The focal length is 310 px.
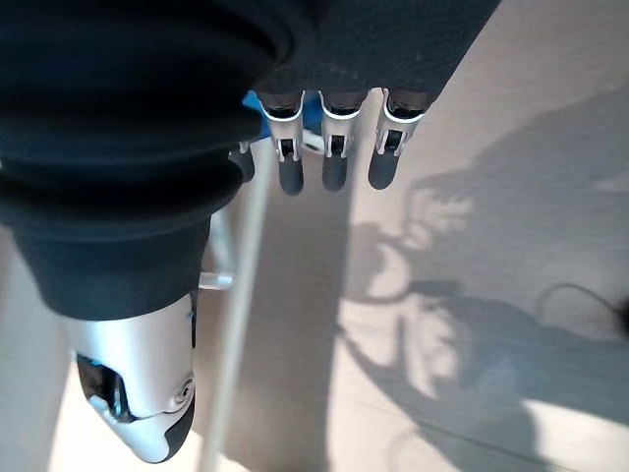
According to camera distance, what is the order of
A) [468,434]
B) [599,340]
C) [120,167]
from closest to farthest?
[120,167] → [599,340] → [468,434]

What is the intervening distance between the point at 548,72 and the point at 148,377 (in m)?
0.61

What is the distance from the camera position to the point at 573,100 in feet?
1.39

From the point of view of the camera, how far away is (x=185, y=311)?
82 millimetres

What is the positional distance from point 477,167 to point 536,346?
0.878 feet

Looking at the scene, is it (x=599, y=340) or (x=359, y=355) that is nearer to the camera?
(x=599, y=340)

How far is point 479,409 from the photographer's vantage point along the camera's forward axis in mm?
437

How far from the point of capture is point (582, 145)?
411mm

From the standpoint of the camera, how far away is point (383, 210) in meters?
0.55

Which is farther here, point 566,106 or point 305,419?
point 305,419

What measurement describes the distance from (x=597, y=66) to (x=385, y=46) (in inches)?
21.21

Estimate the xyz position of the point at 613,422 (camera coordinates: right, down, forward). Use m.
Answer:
(0.372, 0.203, 0.359)

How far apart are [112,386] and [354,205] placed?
1.753 ft

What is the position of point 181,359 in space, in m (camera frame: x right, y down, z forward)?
(-0.032, 0.029, 0.084)

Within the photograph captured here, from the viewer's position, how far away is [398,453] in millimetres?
484

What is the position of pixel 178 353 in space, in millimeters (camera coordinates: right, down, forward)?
(-32, 27, 82)

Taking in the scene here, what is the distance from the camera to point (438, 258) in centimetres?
49.4

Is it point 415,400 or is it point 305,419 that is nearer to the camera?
point 415,400

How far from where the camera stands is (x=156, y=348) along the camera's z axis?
76 mm

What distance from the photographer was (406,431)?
0.48 m

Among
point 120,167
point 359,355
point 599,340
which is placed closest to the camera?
point 120,167

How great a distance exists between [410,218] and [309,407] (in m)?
0.38

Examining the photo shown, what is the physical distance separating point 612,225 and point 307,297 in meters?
0.45
